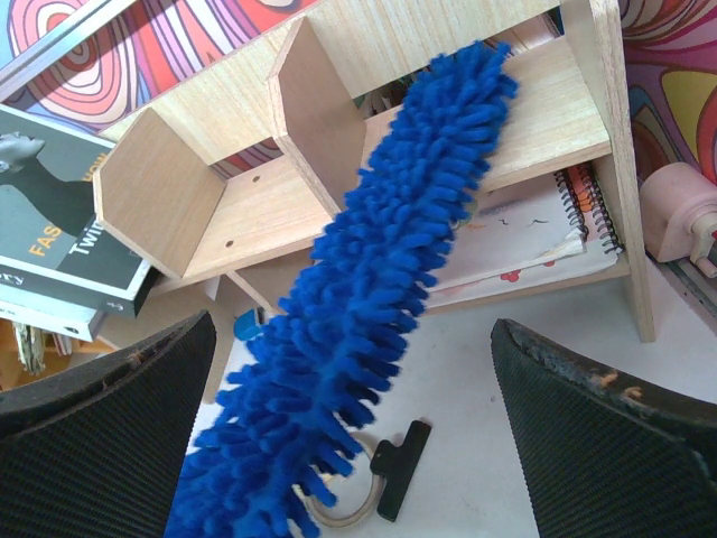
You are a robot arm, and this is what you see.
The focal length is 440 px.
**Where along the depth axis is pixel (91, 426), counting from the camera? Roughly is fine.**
8 cm

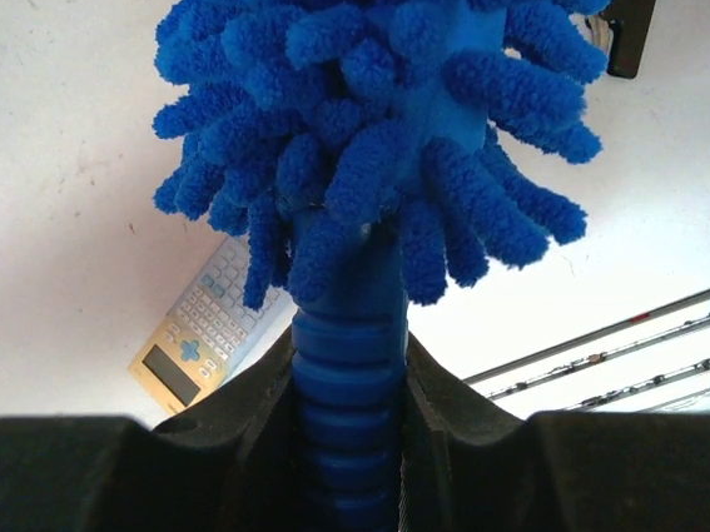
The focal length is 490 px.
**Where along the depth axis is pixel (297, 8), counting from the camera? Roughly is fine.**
9 cm

